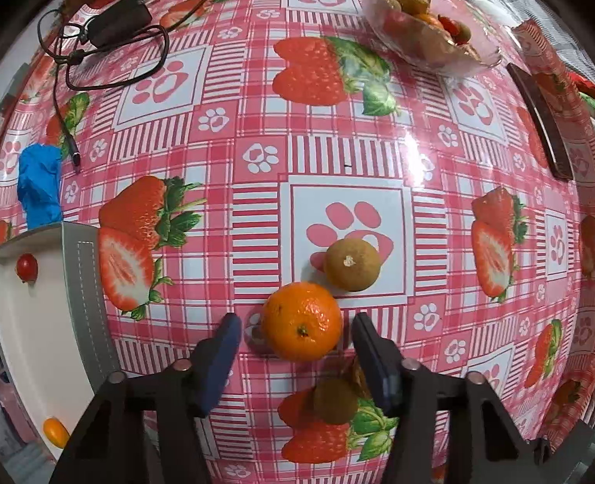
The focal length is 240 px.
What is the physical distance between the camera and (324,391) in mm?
109

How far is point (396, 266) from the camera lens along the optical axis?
0.128 m

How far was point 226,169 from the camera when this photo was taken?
126 mm

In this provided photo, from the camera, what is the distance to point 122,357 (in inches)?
4.61

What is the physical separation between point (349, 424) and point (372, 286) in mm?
96

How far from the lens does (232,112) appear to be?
0.128 meters

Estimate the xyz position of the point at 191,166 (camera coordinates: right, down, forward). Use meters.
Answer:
(-0.062, -0.045, 0.125)

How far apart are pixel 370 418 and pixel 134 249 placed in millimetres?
188

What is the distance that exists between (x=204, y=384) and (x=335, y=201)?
0.353ft

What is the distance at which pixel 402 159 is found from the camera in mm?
132

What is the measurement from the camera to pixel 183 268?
0.402 ft

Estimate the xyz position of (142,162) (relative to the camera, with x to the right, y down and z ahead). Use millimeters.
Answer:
(-100, -53, 124)

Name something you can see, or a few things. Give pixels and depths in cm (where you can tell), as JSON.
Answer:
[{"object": "brown round fruit", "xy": [352, 265], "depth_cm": 10.3}, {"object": "dark bar", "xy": [541, 121]}, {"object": "red cherry tomato", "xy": [27, 268]}, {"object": "mandarin orange", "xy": [301, 321], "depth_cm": 9.5}, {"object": "glass bowl", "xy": [487, 57]}, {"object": "strawberry-print tablecloth", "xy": [262, 156], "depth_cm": 12.8}]

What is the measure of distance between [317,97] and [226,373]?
158mm

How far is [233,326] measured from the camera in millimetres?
104
